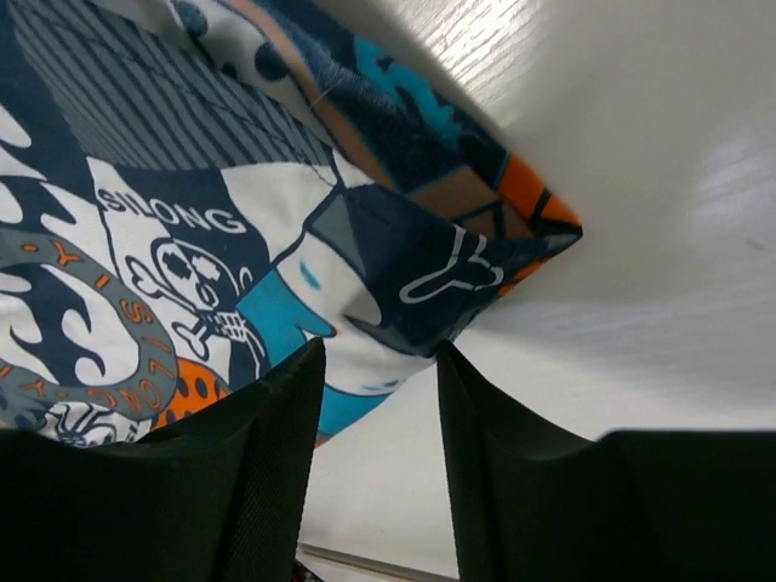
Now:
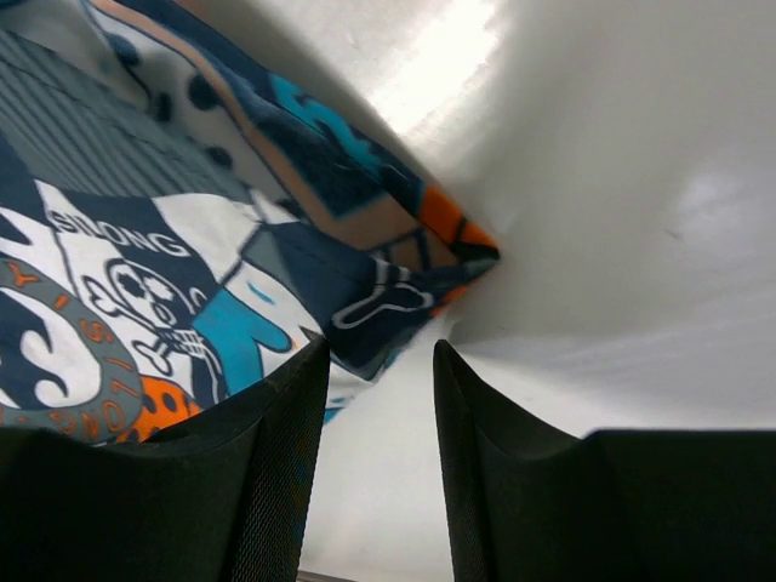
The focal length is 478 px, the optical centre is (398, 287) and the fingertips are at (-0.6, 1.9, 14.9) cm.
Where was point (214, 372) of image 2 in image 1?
[256, 356]
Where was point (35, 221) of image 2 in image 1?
[83, 199]
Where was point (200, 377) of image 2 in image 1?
[239, 361]
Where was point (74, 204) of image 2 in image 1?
[126, 181]
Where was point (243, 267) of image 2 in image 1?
[303, 243]
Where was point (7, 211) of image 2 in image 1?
[55, 189]
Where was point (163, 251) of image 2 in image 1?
[217, 228]
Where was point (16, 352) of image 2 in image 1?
[57, 329]
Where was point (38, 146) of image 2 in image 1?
[98, 120]
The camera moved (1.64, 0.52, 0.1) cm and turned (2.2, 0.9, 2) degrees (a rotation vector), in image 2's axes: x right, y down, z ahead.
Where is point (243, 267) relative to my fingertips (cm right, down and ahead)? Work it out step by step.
Match in image 1: (303, 243)
Lens distortion: small
With the camera's turn undone = (303, 243) rotated by (-2.2, -0.9, -2) degrees = (294, 265)
Parallax in x = 294 − 243 = 51 px
Pixels from centre = 294 − 398 = -104 px
Depth = (focal length × move right − pixels from centre × move ahead) ÷ parallax = (478 × 1.64 − (-104) × 0.1) ÷ 51 = (783.92 − (-10.4)) ÷ 51 = 794.32 ÷ 51 = 15.6 cm
Right of the camera = (x − centre x) × depth ÷ focal length = (243 − 398) × 15.6 ÷ 478 = -5.1 cm
Down from the camera = (y − centre y) × depth ÷ focal length = (267 − 287) × 15.6 ÷ 478 = -0.7 cm
From the fingertips = (right, down, depth) − fingertips = (-5.1, -0.7, 15.6) − (-0.6, 1.9, 14.9) = (-4.5, -2.6, 0.7) cm
Between the fingers? no
